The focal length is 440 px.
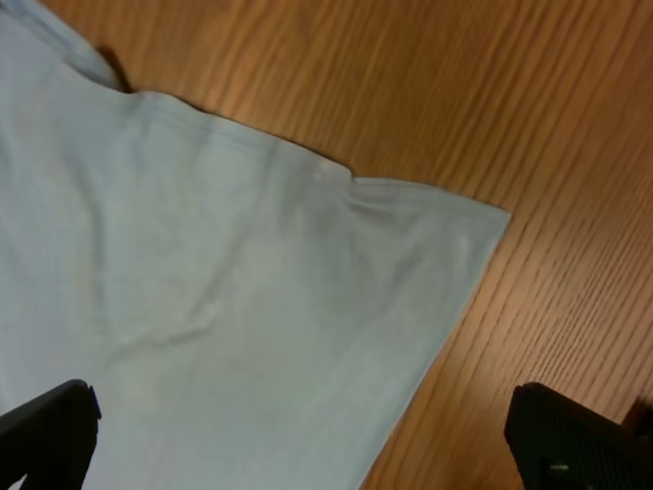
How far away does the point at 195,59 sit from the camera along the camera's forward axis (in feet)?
0.874

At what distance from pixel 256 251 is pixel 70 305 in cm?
13.9

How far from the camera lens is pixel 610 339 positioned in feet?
0.996

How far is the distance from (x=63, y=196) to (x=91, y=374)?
129 mm

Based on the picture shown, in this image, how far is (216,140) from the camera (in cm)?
27.5

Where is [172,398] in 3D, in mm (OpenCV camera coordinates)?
(-112, 110, 312)

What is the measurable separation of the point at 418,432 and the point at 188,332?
17.8cm

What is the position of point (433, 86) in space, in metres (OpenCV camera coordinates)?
(0.064, -0.096, 0.270)

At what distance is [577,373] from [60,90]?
0.389 meters

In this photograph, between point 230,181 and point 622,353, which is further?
point 622,353

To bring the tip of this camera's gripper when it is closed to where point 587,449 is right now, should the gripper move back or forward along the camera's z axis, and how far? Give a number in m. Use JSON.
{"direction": "back", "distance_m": 0.022}

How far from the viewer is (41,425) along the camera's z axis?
73 millimetres

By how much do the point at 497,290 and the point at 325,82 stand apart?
0.174 meters

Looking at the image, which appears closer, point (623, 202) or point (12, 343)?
point (623, 202)

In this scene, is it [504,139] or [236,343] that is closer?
[504,139]

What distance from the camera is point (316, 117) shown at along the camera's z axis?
27.4 cm

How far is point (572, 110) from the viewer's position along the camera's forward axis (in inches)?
10.75

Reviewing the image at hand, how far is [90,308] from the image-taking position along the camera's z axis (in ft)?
0.980

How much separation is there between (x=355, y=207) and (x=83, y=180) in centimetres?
17.9

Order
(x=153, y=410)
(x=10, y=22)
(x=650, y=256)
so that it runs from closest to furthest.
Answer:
1. (x=10, y=22)
2. (x=650, y=256)
3. (x=153, y=410)

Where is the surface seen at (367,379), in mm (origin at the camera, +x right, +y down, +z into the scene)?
(28, 93, 310)

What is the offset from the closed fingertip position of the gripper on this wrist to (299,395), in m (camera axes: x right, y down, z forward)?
(-0.014, 0.072, 0.218)

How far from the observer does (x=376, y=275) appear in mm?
294

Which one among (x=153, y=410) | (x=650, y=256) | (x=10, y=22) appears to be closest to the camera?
(x=10, y=22)

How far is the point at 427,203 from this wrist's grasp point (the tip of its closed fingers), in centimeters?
21.0

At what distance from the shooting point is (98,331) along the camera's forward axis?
0.302 meters

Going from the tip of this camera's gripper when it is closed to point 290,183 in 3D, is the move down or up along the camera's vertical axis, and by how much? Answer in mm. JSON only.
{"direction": "up", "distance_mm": 74}
